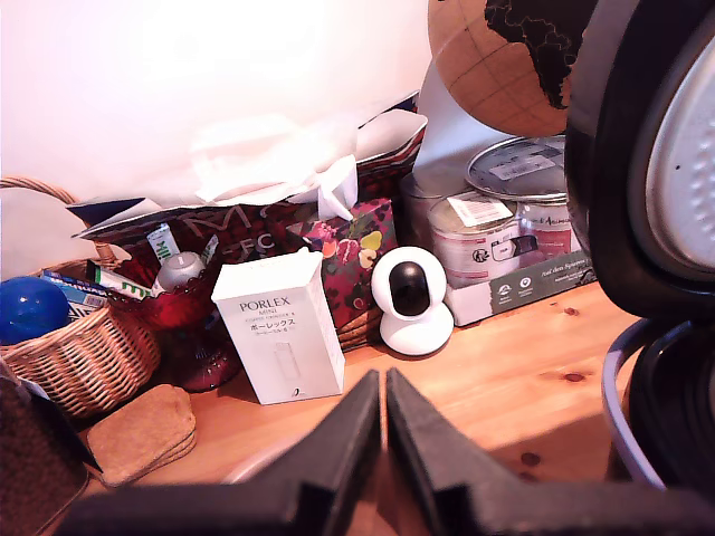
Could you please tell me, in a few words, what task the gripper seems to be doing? Possibly reaching towards items on a table
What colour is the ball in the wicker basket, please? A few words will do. Blue
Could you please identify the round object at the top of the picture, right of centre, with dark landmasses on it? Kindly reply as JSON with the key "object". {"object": "globe"}
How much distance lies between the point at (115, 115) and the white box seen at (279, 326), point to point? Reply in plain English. I get 38.6 centimeters.
